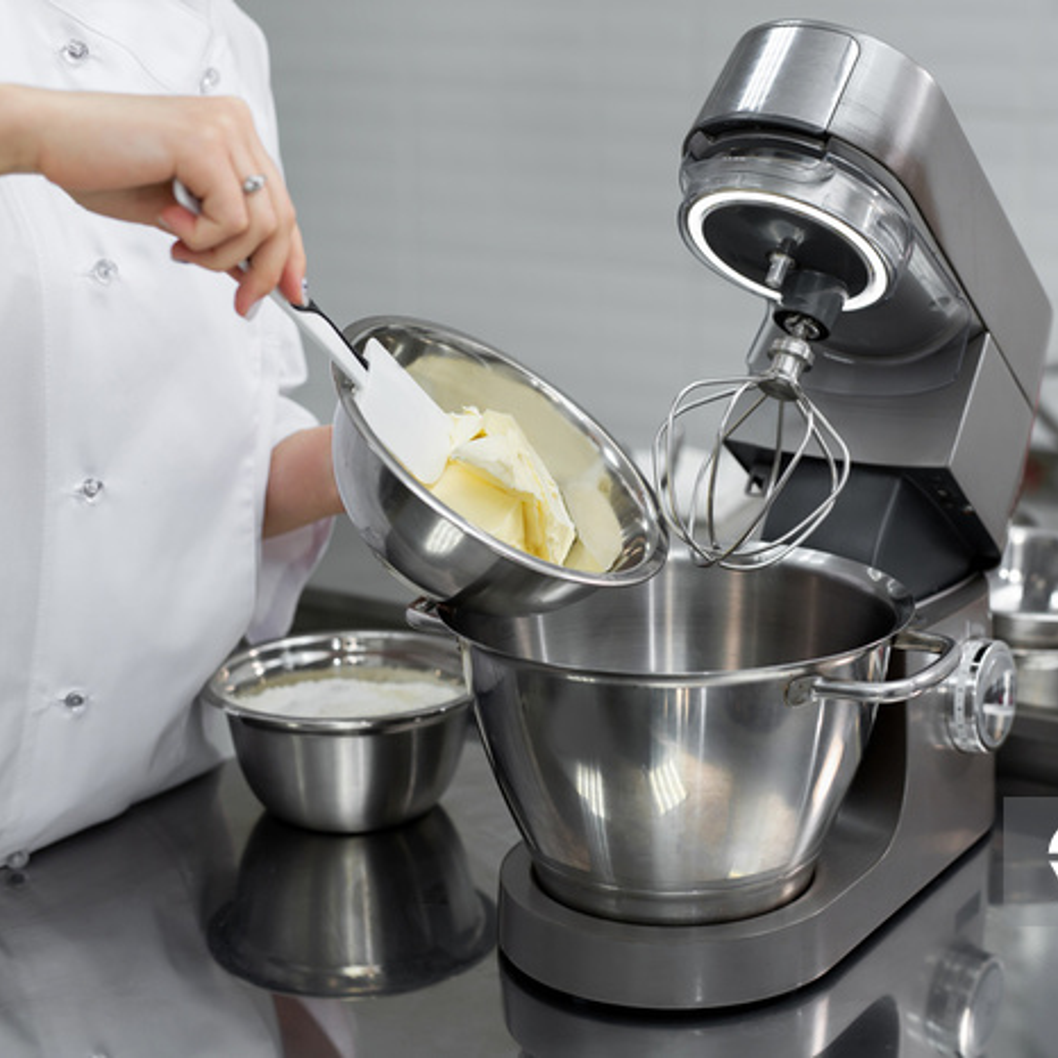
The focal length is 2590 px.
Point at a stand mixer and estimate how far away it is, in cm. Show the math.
Pixel: (836, 473)
Opposite edges: (768, 997), (891, 51)
Apparent size = √((891 − 768)² + (997 − 51)²) = 954 px
True size ≈ 48.9 cm
Depth = focal length × true size ÷ apparent size = 2590 × 48.9 ÷ 954 = 132.8 cm
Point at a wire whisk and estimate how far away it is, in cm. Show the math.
Pixel: (782, 448)
Opposite edges: (702, 564), (800, 339)
Apparent size = √((800 − 702)² + (564 − 339)²) = 245 px
True size ≈ 13.3 cm
Depth = focal length × true size ÷ apparent size = 2590 × 13.3 ÷ 245 = 140.6 cm
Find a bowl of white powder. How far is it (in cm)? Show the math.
Pixel: (346, 725)
Opposite edges: (203, 698), (466, 727)
Apparent size = √((466 − 203)² + (727 − 698)²) = 265 px
True size ≈ 14.7 cm
Depth = focal length × true size ÷ apparent size = 2590 × 14.7 ÷ 265 = 143.7 cm
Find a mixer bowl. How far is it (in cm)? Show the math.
Pixel: (679, 732)
Opposite edges: (511, 809), (911, 614)
Apparent size = √((911 − 511)² + (809 − 614)²) = 445 px
True size ≈ 21.5 cm
Depth = focal length × true size ÷ apparent size = 2590 × 21.5 ÷ 445 = 125.1 cm
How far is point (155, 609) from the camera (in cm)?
143.4
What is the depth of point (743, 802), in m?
1.24
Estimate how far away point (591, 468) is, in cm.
133.4
